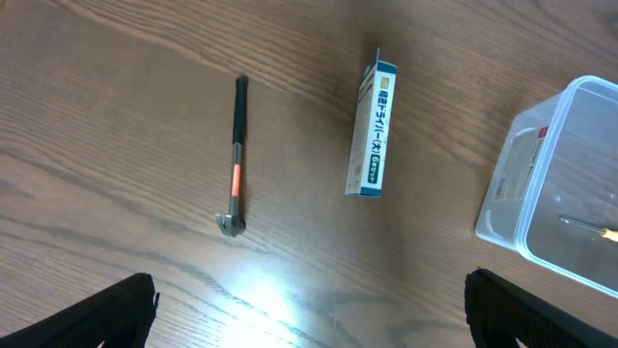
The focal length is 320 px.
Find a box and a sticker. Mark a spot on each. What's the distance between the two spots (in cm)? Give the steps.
Box: at (374, 101), depth ≈ 30.7 cm
Sticker: at (526, 144), depth ≈ 33.6 cm
Difference in the image plane ≈ 17.5 cm
Depth difference = 33.6 - 30.7 = 2.9 cm
Total distance = √(difference in the image plane² + depth difference²) = √(17.5² + 2.9²) = 17.7 cm
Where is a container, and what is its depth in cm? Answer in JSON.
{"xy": [554, 180], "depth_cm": 38.5}
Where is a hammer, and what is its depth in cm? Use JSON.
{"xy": [230, 225], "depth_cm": 32.4}
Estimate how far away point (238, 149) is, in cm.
35.7
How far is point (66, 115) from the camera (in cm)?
37.3
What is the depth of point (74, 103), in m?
0.374
